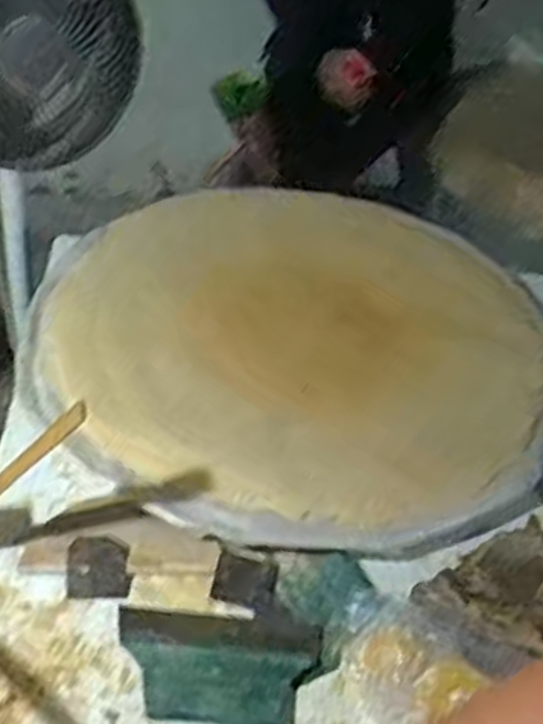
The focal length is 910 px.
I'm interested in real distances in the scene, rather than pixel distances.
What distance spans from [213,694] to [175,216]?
2.393 ft

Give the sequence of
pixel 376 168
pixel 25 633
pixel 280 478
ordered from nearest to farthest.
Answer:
1. pixel 25 633
2. pixel 280 478
3. pixel 376 168

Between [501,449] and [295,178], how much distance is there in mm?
1605

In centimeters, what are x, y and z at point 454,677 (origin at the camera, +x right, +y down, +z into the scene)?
(16.1, 27.9, 79.2)

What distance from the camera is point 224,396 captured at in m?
1.048

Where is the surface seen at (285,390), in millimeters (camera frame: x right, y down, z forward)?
(15, 35, 1074)

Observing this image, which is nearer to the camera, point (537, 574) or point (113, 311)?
point (537, 574)

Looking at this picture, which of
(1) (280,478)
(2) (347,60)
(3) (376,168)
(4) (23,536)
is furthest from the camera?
(3) (376,168)

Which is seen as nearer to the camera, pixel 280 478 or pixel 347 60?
pixel 280 478

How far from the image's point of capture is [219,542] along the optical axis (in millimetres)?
938

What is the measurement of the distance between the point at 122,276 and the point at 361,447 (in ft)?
1.307

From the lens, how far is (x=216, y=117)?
245.0cm

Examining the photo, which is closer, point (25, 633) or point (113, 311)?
point (25, 633)

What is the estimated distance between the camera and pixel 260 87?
2345mm

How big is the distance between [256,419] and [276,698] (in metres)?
0.338

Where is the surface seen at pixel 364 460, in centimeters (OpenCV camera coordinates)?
(10.8, 11.6, 106.8)

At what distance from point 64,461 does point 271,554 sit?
0.254 m

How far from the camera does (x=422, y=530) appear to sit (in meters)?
1.022

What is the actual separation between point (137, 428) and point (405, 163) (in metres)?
1.447

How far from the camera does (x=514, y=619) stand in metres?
0.878

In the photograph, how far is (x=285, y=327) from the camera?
1.112 m

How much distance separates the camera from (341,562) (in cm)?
94.3

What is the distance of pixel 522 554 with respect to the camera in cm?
98.8
